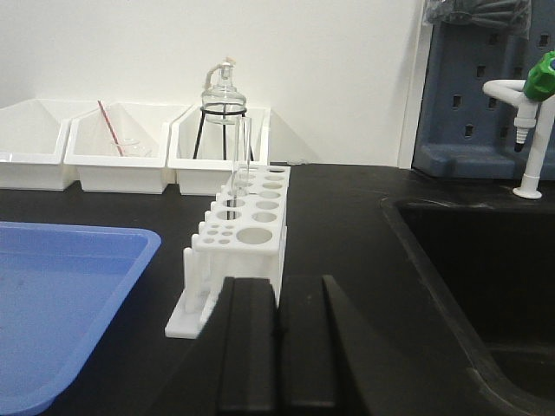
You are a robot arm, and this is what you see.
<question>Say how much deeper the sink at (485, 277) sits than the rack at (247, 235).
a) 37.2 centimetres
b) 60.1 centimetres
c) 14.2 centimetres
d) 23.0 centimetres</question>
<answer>a)</answer>
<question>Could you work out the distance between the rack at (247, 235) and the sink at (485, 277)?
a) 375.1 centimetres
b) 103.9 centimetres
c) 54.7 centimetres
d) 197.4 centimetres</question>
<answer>c)</answer>
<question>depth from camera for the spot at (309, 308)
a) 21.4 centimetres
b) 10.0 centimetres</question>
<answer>b)</answer>
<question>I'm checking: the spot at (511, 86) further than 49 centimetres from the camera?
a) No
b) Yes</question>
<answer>b)</answer>
